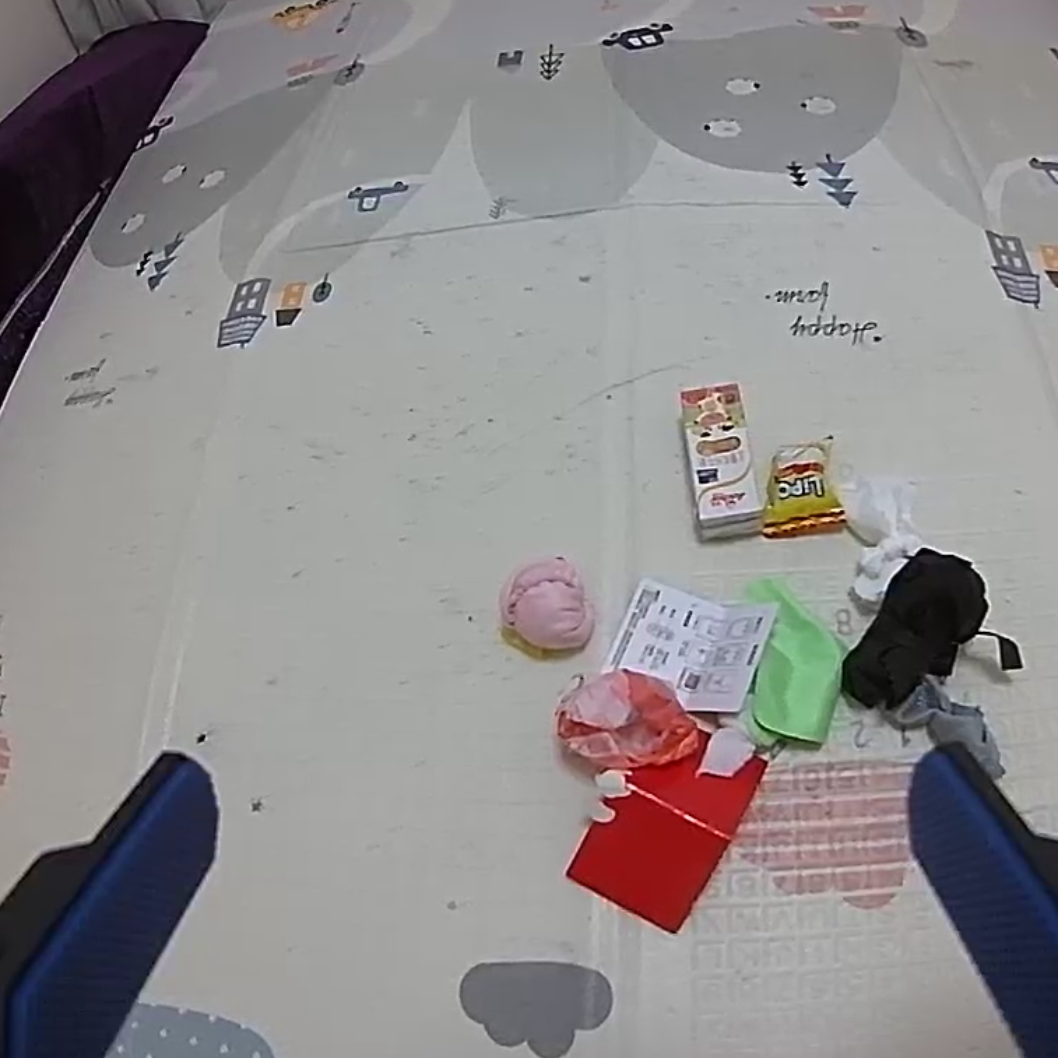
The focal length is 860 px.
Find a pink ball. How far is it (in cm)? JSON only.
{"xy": [549, 601], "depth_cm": 62.4}
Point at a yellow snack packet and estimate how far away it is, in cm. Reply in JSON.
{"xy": [804, 489], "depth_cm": 66.2}
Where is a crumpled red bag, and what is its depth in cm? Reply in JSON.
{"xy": [619, 724], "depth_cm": 55.5}
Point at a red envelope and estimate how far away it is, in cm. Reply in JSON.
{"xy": [668, 843], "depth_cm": 53.4}
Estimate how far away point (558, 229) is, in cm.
87.0
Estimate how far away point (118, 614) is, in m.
0.726
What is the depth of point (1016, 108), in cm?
89.8
